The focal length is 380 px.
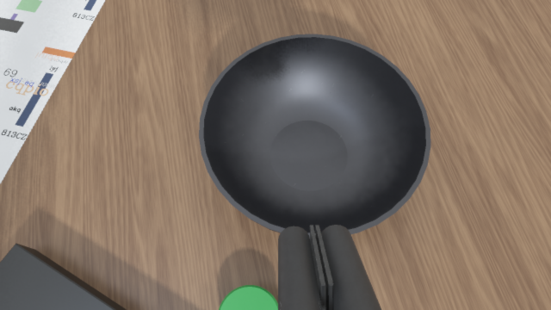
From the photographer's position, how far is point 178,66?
1.091 feet

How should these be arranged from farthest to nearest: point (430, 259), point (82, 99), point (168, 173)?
point (82, 99), point (168, 173), point (430, 259)

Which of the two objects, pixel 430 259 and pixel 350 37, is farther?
pixel 350 37

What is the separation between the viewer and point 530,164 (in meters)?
0.292

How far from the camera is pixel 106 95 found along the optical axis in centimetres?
32.1

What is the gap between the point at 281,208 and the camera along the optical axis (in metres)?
0.266

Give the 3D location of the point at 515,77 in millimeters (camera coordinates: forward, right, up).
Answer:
(326, 204, 66)

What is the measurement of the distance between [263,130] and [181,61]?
0.103m

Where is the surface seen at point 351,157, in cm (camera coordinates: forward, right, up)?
(29.1, 5.8, -0.2)

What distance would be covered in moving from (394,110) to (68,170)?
0.819ft

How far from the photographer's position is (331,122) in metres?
0.304

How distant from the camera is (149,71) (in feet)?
1.086

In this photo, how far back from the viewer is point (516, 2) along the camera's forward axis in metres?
0.361

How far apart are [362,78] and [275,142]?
0.269ft

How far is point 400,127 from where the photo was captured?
10.75 inches

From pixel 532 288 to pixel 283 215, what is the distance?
0.173 meters

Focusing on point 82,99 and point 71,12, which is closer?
point 82,99

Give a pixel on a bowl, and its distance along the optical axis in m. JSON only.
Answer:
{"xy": [314, 134], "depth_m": 0.300}
